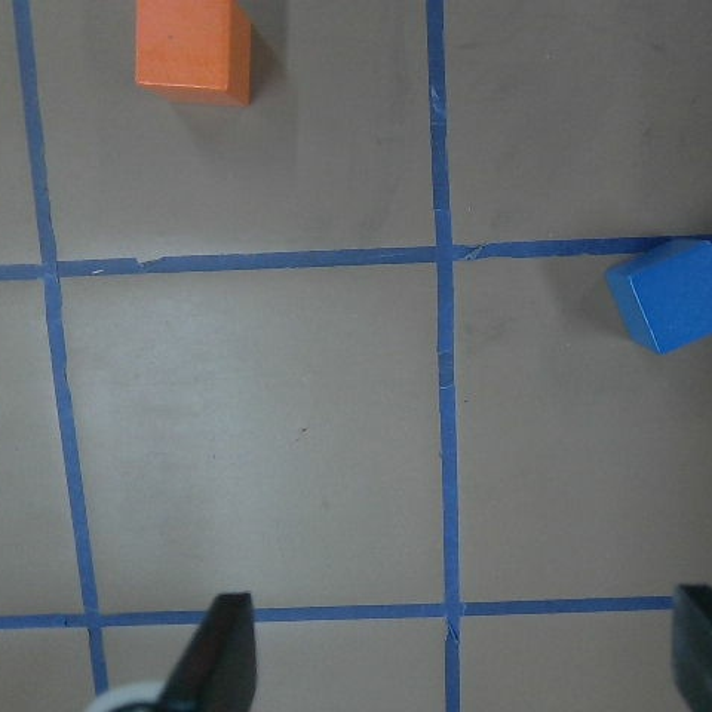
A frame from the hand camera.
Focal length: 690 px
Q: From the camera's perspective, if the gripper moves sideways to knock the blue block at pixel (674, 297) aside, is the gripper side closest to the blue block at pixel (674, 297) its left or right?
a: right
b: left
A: a
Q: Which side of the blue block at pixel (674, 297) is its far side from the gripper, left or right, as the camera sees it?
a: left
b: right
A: b
